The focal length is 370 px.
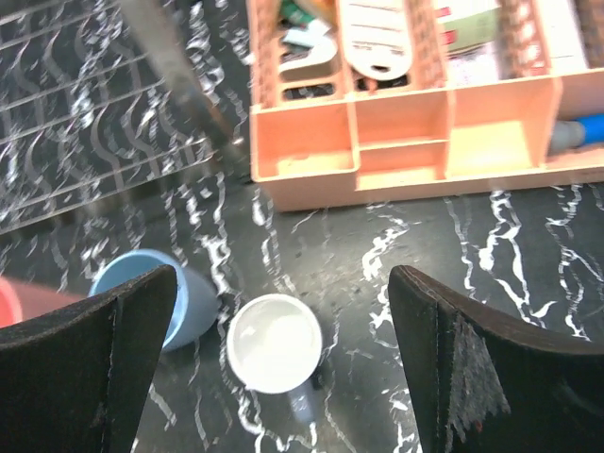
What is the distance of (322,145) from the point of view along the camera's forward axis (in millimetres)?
374

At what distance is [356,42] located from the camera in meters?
0.38

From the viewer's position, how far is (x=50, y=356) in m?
0.07

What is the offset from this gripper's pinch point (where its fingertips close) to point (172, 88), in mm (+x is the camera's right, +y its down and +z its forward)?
(-84, -116, 110)

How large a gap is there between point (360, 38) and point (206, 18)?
203 mm

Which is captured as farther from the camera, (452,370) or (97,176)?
(97,176)

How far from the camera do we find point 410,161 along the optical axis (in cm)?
34.8

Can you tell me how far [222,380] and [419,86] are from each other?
35.2cm

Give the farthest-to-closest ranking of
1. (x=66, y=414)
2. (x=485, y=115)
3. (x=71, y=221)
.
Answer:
(x=71, y=221), (x=485, y=115), (x=66, y=414)

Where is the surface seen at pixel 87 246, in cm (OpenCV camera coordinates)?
(-23.6, 1.8, 40.3)

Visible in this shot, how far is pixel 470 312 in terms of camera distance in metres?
0.09

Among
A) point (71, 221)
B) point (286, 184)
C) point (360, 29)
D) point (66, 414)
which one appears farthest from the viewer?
point (71, 221)

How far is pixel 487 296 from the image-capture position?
337 millimetres

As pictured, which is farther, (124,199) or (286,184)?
(124,199)

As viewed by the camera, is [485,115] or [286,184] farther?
[485,115]

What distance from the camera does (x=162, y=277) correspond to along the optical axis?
13.3 cm

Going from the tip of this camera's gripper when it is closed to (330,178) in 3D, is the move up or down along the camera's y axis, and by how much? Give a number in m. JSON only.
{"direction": "up", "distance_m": 0.058}

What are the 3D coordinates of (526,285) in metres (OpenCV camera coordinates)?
(0.203, 0.051, 0.335)

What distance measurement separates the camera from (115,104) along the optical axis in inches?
17.43

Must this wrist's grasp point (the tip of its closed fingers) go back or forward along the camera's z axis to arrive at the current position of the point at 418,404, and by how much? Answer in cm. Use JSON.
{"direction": "back", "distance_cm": 3.3}

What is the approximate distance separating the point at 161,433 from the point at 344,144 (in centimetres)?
32.9

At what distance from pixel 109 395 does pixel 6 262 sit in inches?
16.70

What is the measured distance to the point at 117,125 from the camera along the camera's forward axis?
1.426ft

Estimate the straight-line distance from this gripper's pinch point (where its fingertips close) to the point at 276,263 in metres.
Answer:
0.22

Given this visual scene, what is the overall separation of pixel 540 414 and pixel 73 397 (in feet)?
0.30

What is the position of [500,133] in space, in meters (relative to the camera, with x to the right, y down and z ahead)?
(0.184, -0.090, 0.343)
